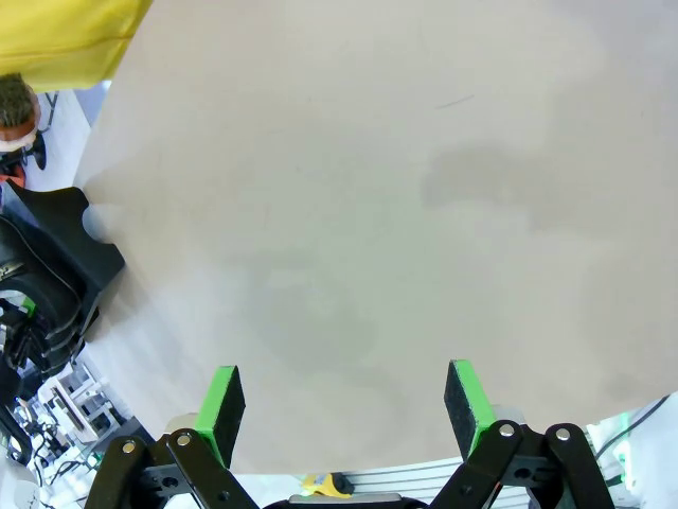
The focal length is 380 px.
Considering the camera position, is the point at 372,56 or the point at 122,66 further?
the point at 122,66

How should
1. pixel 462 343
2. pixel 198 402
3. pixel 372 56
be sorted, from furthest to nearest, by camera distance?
1. pixel 198 402
2. pixel 462 343
3. pixel 372 56

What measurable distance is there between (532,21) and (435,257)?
0.19 m

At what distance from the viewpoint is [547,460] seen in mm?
80

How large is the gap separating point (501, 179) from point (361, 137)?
108 mm

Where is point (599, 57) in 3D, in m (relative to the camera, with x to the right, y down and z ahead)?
(0.165, -0.129, 0.179)

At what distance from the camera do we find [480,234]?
26.9 cm

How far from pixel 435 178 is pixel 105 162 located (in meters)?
0.44

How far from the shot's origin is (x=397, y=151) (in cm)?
27.3

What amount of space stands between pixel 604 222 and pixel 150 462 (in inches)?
11.07

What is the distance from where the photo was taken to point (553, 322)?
26.6 centimetres

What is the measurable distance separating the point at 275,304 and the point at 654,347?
362 mm

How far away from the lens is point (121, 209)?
471 mm

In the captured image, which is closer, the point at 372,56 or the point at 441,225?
the point at 372,56

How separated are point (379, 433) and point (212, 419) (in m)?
0.35

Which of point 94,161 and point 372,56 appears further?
point 94,161

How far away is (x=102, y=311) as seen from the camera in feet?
2.11

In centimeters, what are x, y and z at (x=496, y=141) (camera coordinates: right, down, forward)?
(10.6, -8.1, 23.6)

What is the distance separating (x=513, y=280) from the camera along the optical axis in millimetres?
270

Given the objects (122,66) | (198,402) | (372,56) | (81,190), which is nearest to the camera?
(372,56)

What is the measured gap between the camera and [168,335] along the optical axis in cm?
53.9

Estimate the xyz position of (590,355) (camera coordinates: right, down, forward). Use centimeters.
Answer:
(20.4, 7.6, 25.9)

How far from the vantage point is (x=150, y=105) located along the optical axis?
36.9 cm
